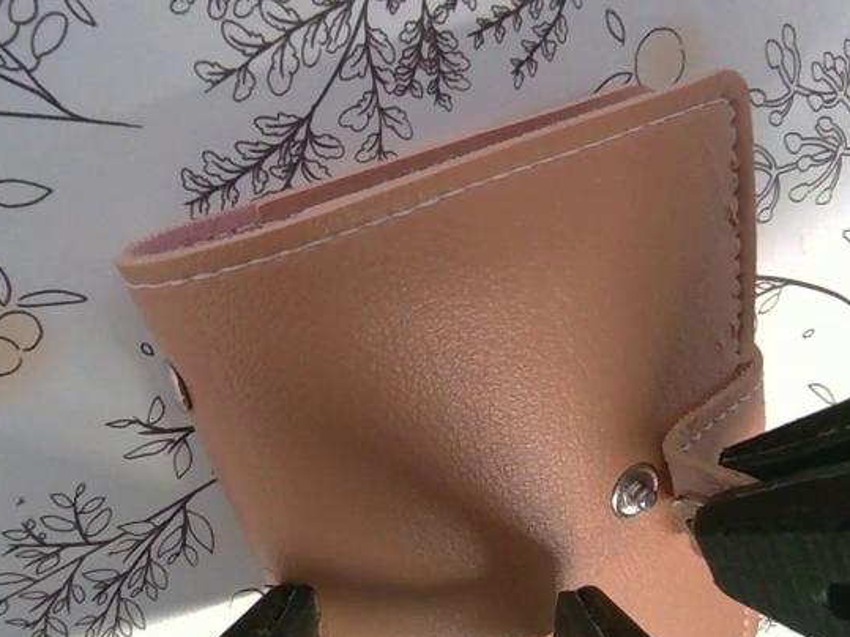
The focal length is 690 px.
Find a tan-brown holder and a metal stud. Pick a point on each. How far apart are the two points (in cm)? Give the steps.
Tan-brown holder: at (454, 327), depth ≈ 7.8 cm
Metal stud: at (639, 481), depth ≈ 9.8 cm
Gap across the image ≈ 3.4 cm
Depth gap = 9.8 − 7.8 = 2.0 cm
Straight-line distance = √(gap across the image² + depth gap²) = √(3.4² + 2.0²) = 3.9 cm
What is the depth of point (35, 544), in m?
0.088
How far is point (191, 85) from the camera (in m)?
0.076
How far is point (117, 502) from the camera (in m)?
0.090
